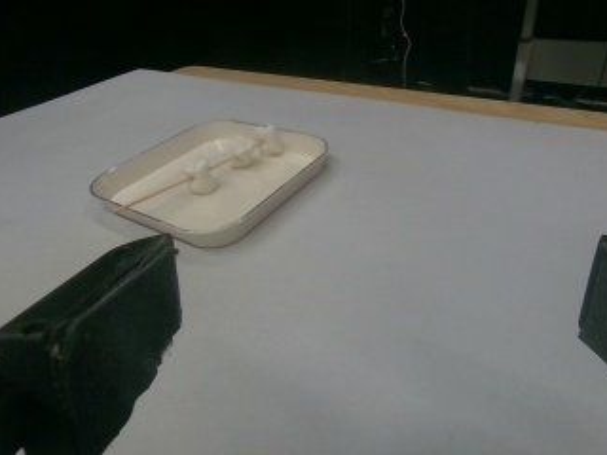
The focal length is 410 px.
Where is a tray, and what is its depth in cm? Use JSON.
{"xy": [287, 186], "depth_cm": 29.7}
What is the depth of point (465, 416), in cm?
17.0
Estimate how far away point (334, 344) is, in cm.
20.3
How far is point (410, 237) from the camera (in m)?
0.27
